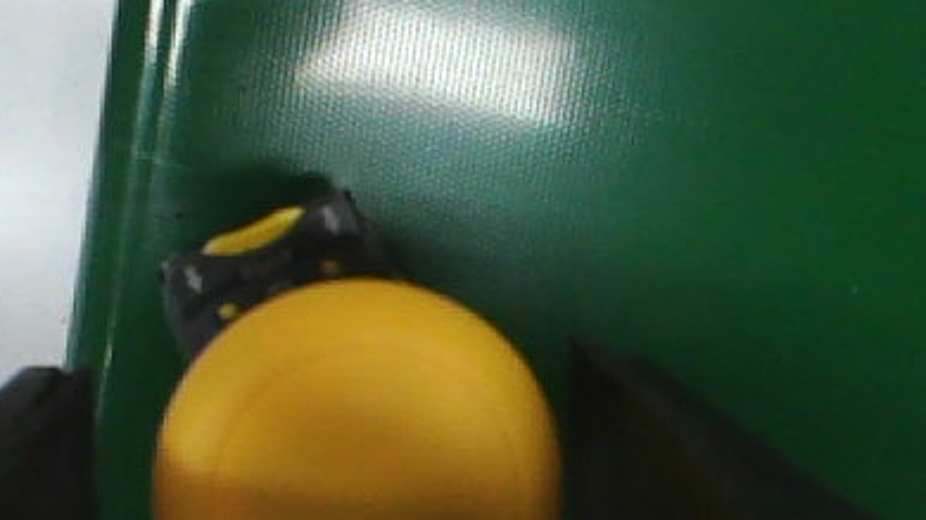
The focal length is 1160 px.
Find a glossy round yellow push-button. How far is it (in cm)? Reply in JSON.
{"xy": [354, 504], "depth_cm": 10.8}
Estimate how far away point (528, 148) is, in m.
0.181
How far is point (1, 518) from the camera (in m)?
0.093
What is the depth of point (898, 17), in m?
0.182
